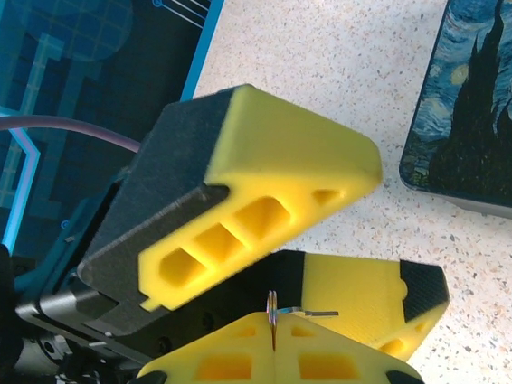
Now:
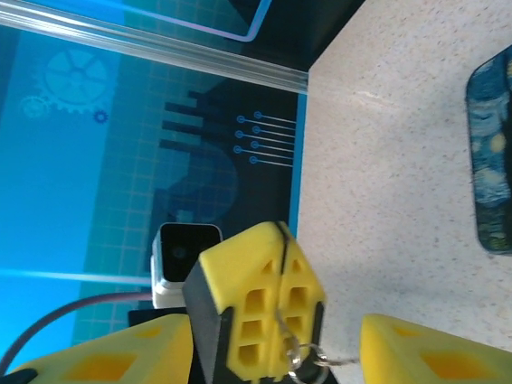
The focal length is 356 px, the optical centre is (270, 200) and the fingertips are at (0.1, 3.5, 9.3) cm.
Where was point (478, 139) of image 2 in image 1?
[441, 64]
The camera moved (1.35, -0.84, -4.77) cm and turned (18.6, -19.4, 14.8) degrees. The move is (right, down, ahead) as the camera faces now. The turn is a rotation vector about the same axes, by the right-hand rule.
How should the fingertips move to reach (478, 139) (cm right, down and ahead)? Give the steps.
Match in image 1: (441, 64)
Lens distortion: small
With the camera's turn undone = (441, 64) rotated by (-18.6, 19.4, -14.8) degrees = (561, 109)
Shift in x = 561 - 478 = 83 px
Pixels from centre = 561 - 270 = 291 px
Depth = (focal length · move right - pixels from centre · move ahead) / shift = (356 · 1.35 - 291 · (-4.77)) / 83 = (480.6 - (-1388.07)) / 83 = 1868.67 / 83 = 22.5 cm
Right of the camera ≈ 13.4 cm
Down from the camera ≈ -3.9 cm
Offset = (right, down, depth) - fingertips = (13.4, -3.9, 22.5) - (0.1, 3.5, 9.3) = (13.3, -7.4, 13.2) cm
Between the fingers? no
